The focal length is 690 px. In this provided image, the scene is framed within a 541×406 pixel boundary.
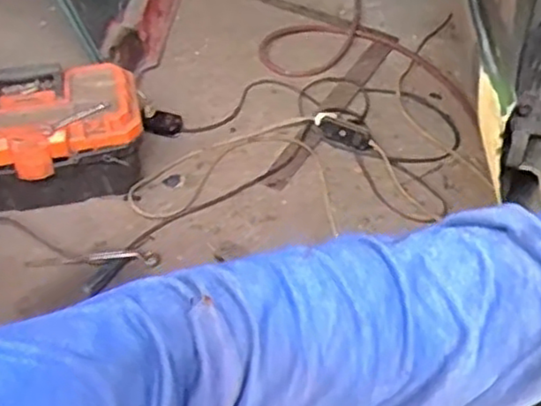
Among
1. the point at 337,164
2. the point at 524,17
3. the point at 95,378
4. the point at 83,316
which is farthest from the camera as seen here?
the point at 337,164

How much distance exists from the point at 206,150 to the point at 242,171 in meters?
0.095

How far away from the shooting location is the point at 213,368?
313 millimetres

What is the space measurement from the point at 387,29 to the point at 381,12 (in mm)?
74

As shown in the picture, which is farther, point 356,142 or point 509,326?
point 356,142

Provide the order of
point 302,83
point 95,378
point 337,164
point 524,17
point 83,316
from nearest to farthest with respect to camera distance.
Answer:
point 95,378, point 83,316, point 524,17, point 337,164, point 302,83

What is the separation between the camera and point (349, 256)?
13.61 inches

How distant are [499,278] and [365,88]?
1.297 meters

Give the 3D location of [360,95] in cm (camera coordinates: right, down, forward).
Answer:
(20.4, -24.3, 156.2)

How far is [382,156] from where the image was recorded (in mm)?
1426

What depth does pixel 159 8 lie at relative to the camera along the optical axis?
1.666 metres

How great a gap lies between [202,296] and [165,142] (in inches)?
43.96

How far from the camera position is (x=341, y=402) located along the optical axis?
32.2cm

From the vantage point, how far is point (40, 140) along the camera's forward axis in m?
1.154

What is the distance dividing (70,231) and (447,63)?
98.5 centimetres

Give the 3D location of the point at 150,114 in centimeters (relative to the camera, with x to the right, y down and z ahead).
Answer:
(-25.2, -18.6, 143.9)

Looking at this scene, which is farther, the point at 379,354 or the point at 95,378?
the point at 379,354

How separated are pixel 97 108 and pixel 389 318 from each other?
0.979 m

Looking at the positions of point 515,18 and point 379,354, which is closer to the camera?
point 379,354

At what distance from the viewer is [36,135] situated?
1.159 meters

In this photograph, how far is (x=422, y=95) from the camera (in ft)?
5.261

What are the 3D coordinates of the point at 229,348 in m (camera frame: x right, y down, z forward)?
(-0.019, 0.066, 0.313)

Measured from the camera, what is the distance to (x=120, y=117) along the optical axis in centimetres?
119.8
